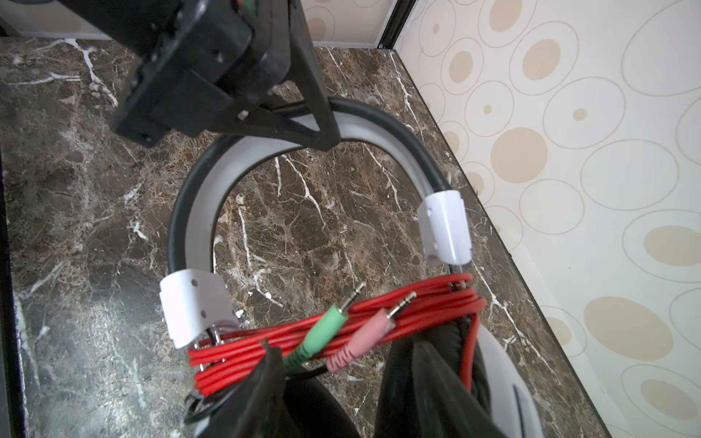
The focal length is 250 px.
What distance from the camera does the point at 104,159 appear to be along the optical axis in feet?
1.052

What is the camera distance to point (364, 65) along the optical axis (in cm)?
58.1

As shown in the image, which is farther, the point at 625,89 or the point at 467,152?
the point at 467,152

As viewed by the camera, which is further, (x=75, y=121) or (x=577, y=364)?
(x=577, y=364)

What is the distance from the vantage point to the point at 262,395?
7.1cm

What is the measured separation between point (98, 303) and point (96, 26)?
30.4 cm

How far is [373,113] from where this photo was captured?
144mm

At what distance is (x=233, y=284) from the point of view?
32.1 centimetres

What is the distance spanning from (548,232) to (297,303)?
495 mm

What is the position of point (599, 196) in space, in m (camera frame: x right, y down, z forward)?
(0.418, -0.030, 0.411)

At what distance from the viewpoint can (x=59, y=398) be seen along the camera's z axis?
23.5 centimetres

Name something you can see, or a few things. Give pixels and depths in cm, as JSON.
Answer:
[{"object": "green plug", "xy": [326, 329], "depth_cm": 10.9}]

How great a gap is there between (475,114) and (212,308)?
23.66 inches

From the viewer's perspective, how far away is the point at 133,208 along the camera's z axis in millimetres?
312

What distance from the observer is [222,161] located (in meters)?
0.153

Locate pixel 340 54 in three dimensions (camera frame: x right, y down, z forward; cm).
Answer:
(-2.3, -34.4, 56.2)

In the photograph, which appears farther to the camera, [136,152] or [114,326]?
[136,152]

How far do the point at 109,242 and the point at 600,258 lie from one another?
2.421ft
